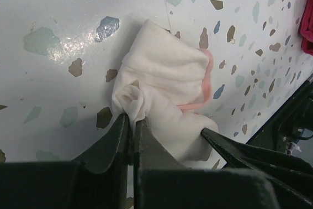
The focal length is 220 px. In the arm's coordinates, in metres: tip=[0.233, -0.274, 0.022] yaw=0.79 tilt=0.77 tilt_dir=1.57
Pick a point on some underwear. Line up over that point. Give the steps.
Underwear: at (169, 77)
Going straight down, the gripper lands at: (123, 112)
Gap right in the picture ≈ 0.026 m
Gap up in the picture ≈ 0.027 m
Picture right, in the arm's axes = (cos(yaw), sin(yaw)) = (cos(0.79), sin(0.79)) = (0.704, 0.710)
Picture up, in the arm's axes = (-sin(yaw), cos(yaw)) = (-0.710, 0.704)
Move = gap right × picture right + gap up × picture up = 0.026 × (0.704, 0.710) + 0.027 × (-0.710, 0.704) = (-0.001, 0.037) m
Goal = tip + move = (0.233, -0.274) + (-0.001, 0.037) = (0.232, -0.237) m
Distance to move = √((-0.001)² + 0.037²) = 0.037 m
Lined up already (within 0.02 m)? 0.037 ≥ 0.02, so no
